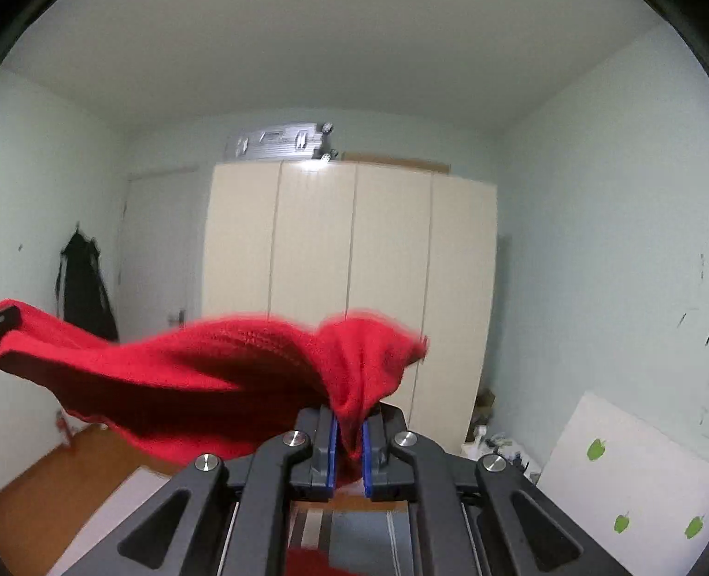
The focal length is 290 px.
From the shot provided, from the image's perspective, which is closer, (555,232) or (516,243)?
(555,232)

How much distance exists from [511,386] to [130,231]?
10.582 feet

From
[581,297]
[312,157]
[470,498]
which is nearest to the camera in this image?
[470,498]

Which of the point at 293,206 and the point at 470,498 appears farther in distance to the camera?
the point at 293,206

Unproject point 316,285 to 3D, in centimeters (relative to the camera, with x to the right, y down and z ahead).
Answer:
(-19.6, -1.5, 145.9)

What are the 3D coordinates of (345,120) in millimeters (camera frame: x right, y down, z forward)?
(-68, -1319, 1952)

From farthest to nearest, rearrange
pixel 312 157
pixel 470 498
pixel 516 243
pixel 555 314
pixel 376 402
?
1. pixel 516 243
2. pixel 312 157
3. pixel 555 314
4. pixel 376 402
5. pixel 470 498

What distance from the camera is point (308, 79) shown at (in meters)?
1.629

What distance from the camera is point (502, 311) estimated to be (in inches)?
73.49

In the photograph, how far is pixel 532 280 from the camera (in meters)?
1.516

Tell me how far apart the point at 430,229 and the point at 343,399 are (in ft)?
4.870

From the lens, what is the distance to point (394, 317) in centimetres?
149.4

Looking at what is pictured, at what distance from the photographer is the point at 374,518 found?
85.2cm

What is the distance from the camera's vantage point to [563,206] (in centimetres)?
120.8

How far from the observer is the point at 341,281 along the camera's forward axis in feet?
4.812

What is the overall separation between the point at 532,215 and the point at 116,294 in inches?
132.51

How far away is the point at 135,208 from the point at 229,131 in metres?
1.076

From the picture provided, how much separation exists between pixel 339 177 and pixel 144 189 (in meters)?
1.842

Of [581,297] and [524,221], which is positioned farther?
[524,221]

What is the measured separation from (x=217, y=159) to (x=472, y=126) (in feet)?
6.903

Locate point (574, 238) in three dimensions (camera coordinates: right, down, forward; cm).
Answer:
(112.1, -27.6, 111.9)

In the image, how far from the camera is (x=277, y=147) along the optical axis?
1.469 meters

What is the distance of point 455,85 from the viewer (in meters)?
1.520
